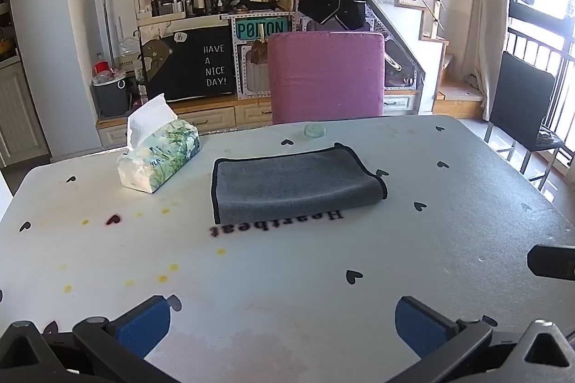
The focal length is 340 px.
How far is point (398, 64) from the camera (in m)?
2.298
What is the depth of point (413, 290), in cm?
45.6
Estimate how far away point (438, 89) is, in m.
2.599
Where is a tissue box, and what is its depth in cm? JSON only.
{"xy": [144, 167], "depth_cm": 59.8}
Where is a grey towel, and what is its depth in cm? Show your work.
Pixel: (272, 188)
Edge pixels: (211, 194), (371, 173)
Size in pixels = sqrt((371 - 211)^2 + (194 - 173)^2) = 161 px
Real size ≈ 29.9 cm
Distance = focal length * real size / size in pixels = 340 * 29.9 / 161 = 63.1 cm
